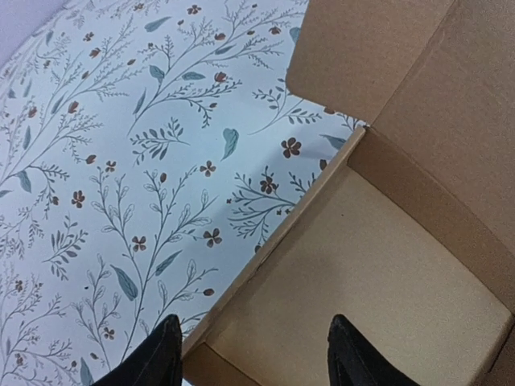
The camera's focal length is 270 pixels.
Operator: gap between jaw tips and the box located at column 397, row 243? (Unit: centimetres) Answer in a sentence.
Robot: I'd put it at 15cm.
